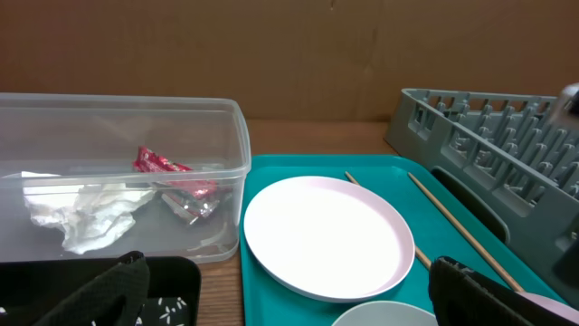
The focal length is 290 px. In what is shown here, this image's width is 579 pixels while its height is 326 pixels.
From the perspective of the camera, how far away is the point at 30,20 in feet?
1.530

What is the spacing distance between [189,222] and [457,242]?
0.308 metres

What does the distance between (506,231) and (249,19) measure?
50.4 cm

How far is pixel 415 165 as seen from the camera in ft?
1.555

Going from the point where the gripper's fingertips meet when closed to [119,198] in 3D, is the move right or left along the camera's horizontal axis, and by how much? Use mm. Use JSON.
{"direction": "left", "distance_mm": 138}

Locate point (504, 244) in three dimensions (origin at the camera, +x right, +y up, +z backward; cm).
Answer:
(25.3, -9.6, -34.5)

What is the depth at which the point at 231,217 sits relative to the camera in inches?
10.89

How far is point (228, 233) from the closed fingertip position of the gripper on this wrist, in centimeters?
20.3

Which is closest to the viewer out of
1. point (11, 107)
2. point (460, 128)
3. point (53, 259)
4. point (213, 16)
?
point (53, 259)

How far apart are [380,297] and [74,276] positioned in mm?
264

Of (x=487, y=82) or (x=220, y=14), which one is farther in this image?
(x=487, y=82)

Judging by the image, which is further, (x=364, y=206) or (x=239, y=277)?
(x=364, y=206)

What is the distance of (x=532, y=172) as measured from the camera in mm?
323

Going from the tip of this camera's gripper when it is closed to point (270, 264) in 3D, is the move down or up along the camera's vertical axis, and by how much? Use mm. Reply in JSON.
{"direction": "down", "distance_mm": 63}

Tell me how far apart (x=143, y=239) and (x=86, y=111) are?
20.4 centimetres

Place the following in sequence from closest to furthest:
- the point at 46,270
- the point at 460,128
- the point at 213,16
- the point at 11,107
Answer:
the point at 46,270 → the point at 11,107 → the point at 460,128 → the point at 213,16

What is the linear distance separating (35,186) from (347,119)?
56.1 cm

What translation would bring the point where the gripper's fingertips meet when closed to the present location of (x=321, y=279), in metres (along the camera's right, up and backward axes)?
(0.030, -0.076, -0.185)

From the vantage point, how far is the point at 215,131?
40.7 cm

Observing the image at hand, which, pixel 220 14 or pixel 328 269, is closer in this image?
pixel 328 269

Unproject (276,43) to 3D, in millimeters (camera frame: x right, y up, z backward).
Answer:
(-28, 226, -551)

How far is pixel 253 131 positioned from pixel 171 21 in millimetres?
236

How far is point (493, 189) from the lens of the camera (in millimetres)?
371

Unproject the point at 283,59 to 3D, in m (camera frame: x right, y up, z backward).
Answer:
(-0.015, 0.203, -0.568)

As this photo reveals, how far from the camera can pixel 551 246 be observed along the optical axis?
1.000 feet

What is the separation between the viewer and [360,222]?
357mm

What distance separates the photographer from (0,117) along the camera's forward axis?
34.0 cm
